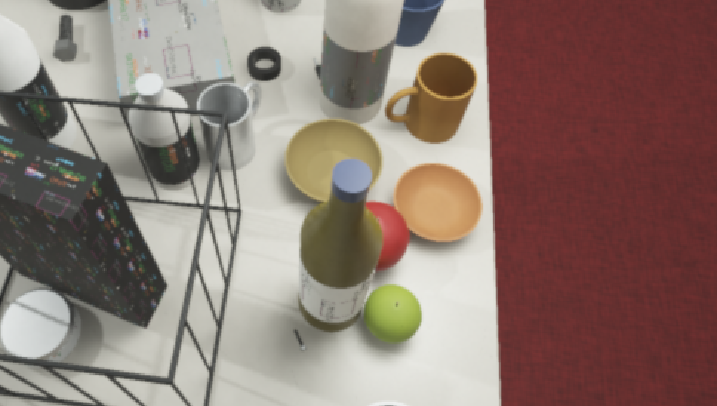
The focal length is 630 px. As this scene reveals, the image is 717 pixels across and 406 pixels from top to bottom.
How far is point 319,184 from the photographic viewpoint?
2.671ft

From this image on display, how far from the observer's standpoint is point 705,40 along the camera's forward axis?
1.987 m

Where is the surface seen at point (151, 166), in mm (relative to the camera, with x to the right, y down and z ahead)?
(-255, -44, 745)

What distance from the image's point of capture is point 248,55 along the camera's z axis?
904mm

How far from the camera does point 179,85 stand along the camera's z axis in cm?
78.1

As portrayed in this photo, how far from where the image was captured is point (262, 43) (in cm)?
91.7

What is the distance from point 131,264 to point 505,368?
1085mm

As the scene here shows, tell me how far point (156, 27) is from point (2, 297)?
40.4 centimetres

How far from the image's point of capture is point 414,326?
2.298 feet

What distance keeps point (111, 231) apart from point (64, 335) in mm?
211

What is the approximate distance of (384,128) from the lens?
86.8 centimetres

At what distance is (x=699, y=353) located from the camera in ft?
5.100

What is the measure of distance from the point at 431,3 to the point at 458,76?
155 mm

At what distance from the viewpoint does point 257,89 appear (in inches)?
31.04

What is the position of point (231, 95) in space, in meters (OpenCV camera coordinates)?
(-0.159, -0.135, 0.769)

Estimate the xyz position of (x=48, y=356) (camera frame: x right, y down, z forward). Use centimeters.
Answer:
(-33.8, 16.9, 65.3)
